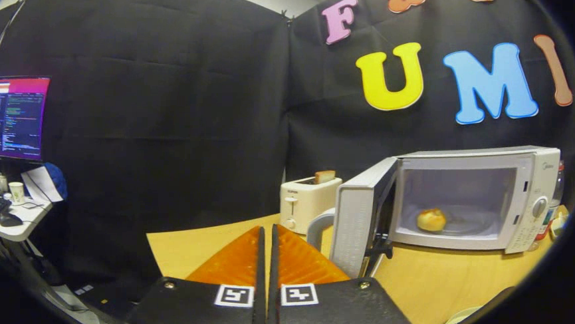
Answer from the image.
Determine whether pixel [209, 94] is positioned at a distance of less than 500 mm from the camera.
Options: No | Yes
No
Need depth of pixel [119, 220] from the camera.
Options: 399 mm | 143 mm | 239 mm | 665 mm
665 mm
Which sits in front relative to the camera, pixel [312, 26] or pixel [347, 2]?
Options: pixel [312, 26] | pixel [347, 2]
pixel [347, 2]
how far behind pixel [406, 203], depth-wise, is pixel [367, 53]?
Options: 105 mm | 200 mm | 381 mm | 728 mm
381 mm
Pixel [149, 140] — depth?
Options: 382 mm | 103 mm | 737 mm | 198 mm
737 mm
Could you work out the distance between pixel [149, 140] and pixel [406, 203]?
Options: 336 mm | 885 mm | 1436 mm | 546 mm
885 mm
